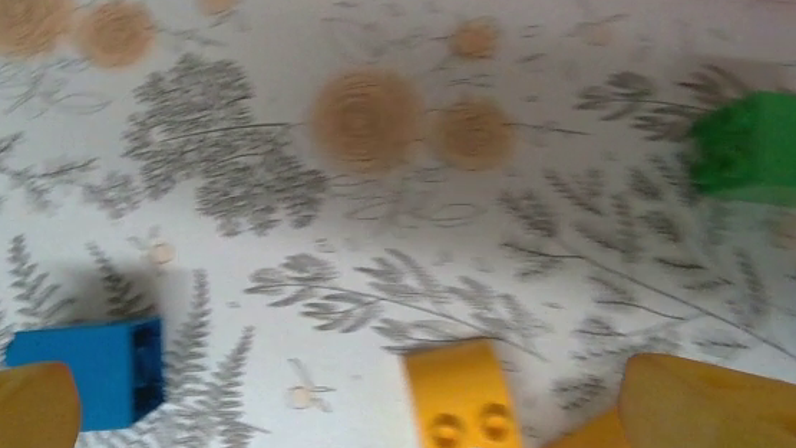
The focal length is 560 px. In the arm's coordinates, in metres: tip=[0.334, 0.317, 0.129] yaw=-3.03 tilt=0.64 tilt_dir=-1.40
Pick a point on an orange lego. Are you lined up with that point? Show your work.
Orange lego: pixel (465, 432)
Going straight down, the gripper lands at: (360, 333)
Error right in the image: about 0.033 m
Error up in the image: about -0.031 m
Image right, in the arm's axes = (cos(yaw), sin(yaw)) = (cos(-3.03), sin(-3.03)) = (-0.994, -0.111)
Image up, in the arm's axes = (-sin(yaw), cos(yaw)) = (0.111, -0.994)
Move = error right * image right + error up * image up = 0.033 * (-0.994, -0.111) + (-0.031) * (0.111, -0.994) = (-0.036, 0.027) m
New position = tip + move = (0.334, 0.317) + (-0.036, 0.027) = (0.298, 0.344) m
Distance to move = sqrt((-0.036)^2 + 0.027^2) = 0.045 m
Lined up (within 0.02 m)? 0.045 >= 0.02, so no
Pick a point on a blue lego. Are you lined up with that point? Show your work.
Blue lego: pixel (95, 368)
Going straight down, the gripper lands at: (360, 333)
Error right in the image: about -0.083 m
Error up in the image: about -0.008 m
Image right, in the arm's axes = (cos(yaw), sin(yaw)) = (cos(-3.03), sin(-3.03)) = (-0.994, -0.111)
Image up, in the arm's axes = (-sin(yaw), cos(yaw)) = (0.111, -0.994)
Move = error right * image right + error up * image up = -0.083 * (-0.994, -0.111) + (-0.008) * (0.111, -0.994) = (0.082, 0.017) m
New position = tip + move = (0.334, 0.317) + (0.082, 0.017) = (0.416, 0.334) m
Distance to move = sqrt(0.082^2 + 0.017^2) = 0.084 m
Lined up (within 0.02 m)? 0.084 >= 0.02, so no
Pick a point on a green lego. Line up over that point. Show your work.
Green lego: pixel (747, 145)
Going straight down, the gripper lands at: (360, 333)
Error right in the image: about 0.129 m
Error up in the image: about 0.060 m
Image right, in the arm's axes = (cos(yaw), sin(yaw)) = (cos(-3.03), sin(-3.03)) = (-0.994, -0.111)
Image up, in the arm's axes = (-sin(yaw), cos(yaw)) = (0.111, -0.994)
Move = error right * image right + error up * image up = 0.129 * (-0.994, -0.111) + 0.060 * (0.111, -0.994) = (-0.122, -0.074) m
New position = tip + move = (0.334, 0.317) + (-0.122, -0.074) = (0.212, 0.243) m
Distance to move = sqrt((-0.122)^2 + (-0.074)^2) = 0.143 m
Lined up already (within 0.02 m)? 0.143 >= 0.02, so no
